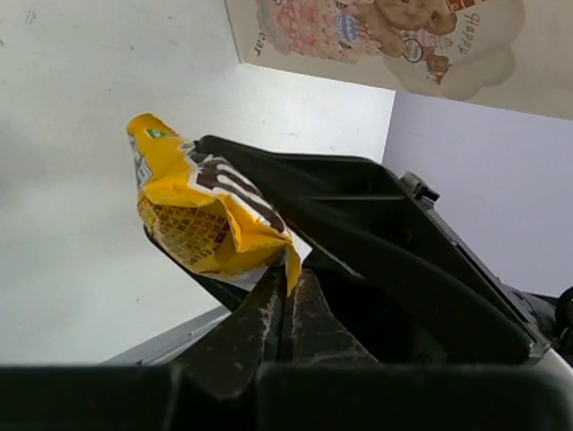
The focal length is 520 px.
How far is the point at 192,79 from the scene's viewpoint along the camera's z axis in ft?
1.177

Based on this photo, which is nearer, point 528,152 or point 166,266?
point 166,266

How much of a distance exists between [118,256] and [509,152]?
2.199 feet

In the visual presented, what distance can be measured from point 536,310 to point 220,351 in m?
0.199

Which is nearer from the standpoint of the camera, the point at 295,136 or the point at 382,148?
the point at 295,136

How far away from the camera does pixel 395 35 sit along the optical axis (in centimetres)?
31.4

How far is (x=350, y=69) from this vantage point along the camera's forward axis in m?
0.356

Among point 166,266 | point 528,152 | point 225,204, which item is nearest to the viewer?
point 225,204

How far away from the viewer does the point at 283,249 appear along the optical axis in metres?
0.147

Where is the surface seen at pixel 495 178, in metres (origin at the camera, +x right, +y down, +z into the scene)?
(0.336, -0.059, 0.823)

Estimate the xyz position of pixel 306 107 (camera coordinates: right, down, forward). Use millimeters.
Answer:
(21, -110, 531)

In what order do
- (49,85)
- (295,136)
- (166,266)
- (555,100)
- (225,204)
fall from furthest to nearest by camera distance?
1. (295,136)
2. (166,266)
3. (555,100)
4. (49,85)
5. (225,204)

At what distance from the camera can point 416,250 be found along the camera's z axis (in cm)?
18.3

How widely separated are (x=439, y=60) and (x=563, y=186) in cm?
57.8

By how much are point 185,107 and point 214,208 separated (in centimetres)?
23.0

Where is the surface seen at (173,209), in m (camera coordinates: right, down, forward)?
(-0.032, -0.002, 0.152)

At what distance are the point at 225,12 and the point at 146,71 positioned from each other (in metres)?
0.089

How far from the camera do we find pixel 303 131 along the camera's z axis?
53.9cm

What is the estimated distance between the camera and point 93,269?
0.320 m

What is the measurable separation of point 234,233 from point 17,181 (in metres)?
0.167

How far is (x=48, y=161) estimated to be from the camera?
27.2 cm

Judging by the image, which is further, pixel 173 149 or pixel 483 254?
pixel 483 254

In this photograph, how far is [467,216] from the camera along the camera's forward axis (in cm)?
85.1
